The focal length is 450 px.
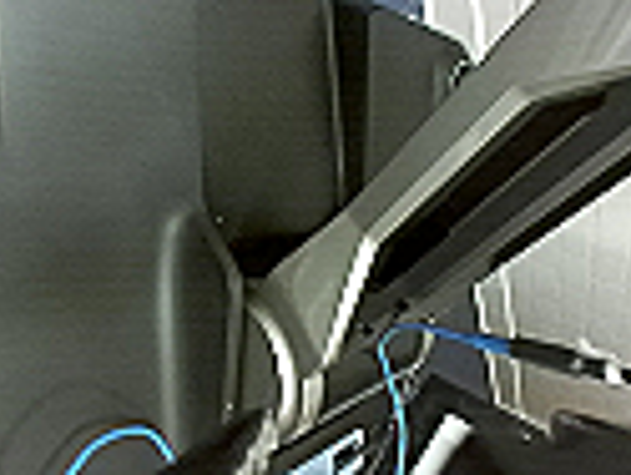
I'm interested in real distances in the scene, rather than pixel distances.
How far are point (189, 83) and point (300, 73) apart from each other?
0.15 m

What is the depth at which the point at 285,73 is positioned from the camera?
17.12 inches

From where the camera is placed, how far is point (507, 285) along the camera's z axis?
1445mm

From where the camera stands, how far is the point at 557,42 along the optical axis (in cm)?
20.6

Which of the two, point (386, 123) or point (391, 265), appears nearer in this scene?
point (391, 265)

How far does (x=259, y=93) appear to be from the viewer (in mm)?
415

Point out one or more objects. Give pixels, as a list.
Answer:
- blue cable (401, 416)

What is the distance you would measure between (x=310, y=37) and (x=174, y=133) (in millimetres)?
205

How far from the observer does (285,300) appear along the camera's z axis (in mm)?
315

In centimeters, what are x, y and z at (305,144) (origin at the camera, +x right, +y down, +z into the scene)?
(-1.0, -9.3, 45.6)

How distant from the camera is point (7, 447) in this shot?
0.871 ft

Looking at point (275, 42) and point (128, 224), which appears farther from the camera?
point (275, 42)

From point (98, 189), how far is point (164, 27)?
0.12 meters

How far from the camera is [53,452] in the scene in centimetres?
28.5

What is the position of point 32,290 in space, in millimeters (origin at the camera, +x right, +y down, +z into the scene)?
(-168, 32, 270)

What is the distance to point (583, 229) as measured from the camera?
109.9 centimetres

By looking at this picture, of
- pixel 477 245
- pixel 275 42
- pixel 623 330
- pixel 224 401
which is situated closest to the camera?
pixel 477 245

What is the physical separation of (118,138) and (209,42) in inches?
5.32
